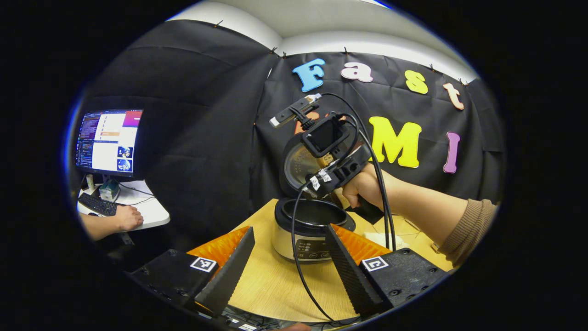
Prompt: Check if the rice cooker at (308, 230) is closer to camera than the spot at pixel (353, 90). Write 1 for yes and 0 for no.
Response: 1

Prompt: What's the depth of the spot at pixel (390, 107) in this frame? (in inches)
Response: 25.4 inches

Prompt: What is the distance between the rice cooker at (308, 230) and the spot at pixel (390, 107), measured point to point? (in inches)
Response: 33.3 inches

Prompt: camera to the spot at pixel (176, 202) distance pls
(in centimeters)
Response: 62.9 centimeters

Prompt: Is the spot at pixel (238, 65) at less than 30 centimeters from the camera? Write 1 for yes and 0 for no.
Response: 0

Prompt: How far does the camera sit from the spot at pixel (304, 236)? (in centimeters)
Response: 26.3 centimeters

